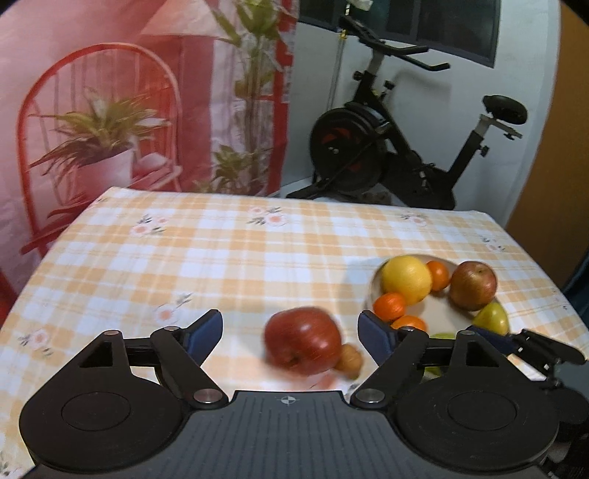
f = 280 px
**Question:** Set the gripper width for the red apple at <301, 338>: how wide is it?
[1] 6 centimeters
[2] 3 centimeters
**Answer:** 1

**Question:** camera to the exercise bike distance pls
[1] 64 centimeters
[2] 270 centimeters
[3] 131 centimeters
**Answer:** 3

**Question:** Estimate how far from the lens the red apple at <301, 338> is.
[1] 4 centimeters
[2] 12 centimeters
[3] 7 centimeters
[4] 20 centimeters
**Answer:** 4

